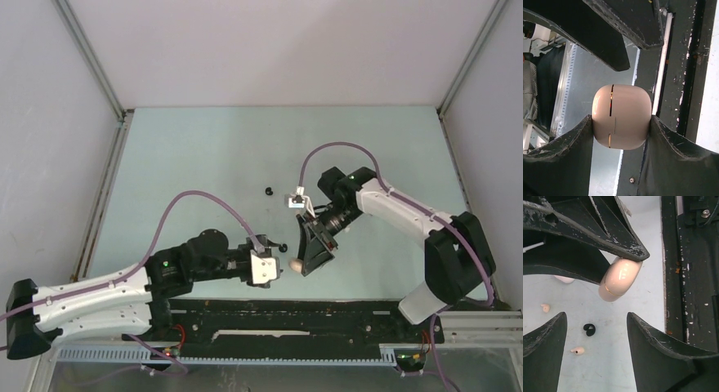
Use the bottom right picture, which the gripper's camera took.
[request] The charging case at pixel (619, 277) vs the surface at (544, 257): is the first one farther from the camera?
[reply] no
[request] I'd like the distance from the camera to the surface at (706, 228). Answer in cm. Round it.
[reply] roughly 34 cm
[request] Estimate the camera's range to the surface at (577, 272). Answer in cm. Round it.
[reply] roughly 17 cm
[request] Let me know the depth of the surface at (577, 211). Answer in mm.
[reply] roughly 140 mm
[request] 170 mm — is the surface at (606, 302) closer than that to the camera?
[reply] no
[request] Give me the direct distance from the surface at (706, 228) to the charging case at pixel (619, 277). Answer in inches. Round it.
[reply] roughly 11 in
